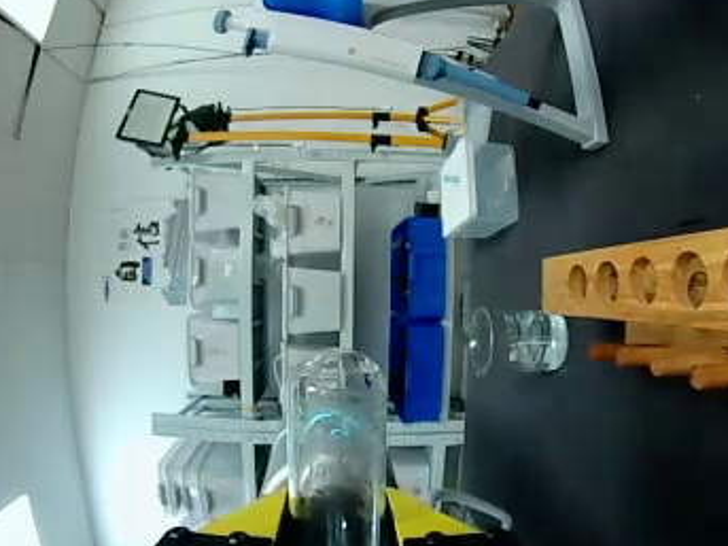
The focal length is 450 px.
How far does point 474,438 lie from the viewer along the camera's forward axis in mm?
640

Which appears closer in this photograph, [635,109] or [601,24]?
[635,109]

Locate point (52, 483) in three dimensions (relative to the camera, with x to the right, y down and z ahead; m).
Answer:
(-1.815, 1.164, 1.917)

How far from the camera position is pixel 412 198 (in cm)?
237.5

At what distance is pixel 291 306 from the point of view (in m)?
1.73

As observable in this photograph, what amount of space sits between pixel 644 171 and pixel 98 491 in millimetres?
3087

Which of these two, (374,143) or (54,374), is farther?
(54,374)

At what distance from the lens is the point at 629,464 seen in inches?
10.46

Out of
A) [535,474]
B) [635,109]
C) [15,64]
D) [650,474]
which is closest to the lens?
[650,474]

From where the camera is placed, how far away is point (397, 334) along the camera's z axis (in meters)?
2.22

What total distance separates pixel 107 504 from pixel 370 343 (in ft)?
6.55

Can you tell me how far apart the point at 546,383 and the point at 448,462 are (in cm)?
190.5

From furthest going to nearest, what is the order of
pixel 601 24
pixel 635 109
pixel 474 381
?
1. pixel 474 381
2. pixel 601 24
3. pixel 635 109

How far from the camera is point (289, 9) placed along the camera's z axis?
27.2 centimetres

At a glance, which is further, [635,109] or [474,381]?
[474,381]

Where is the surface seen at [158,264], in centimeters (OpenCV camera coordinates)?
(-114.4, -7.1, 232.1)

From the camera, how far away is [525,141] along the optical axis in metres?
0.49

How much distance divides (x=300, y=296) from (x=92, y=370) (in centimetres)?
154.6

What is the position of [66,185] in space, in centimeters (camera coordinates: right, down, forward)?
(-179.2, -59.3, 227.4)

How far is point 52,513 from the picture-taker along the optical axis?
6.088 ft

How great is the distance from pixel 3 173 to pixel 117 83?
1.02 meters

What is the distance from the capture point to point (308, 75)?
7.866ft

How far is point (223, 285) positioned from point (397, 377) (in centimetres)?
94.5
